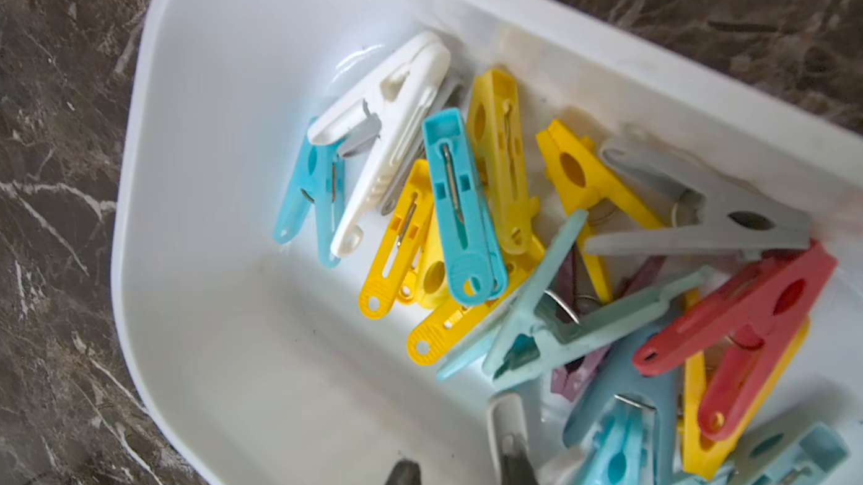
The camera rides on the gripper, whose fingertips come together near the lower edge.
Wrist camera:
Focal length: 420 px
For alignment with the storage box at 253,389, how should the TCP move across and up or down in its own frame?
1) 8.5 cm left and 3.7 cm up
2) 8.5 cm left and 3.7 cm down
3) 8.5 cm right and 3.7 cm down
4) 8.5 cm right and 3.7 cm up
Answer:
2)
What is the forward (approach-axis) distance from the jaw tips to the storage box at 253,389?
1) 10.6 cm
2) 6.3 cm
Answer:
2)
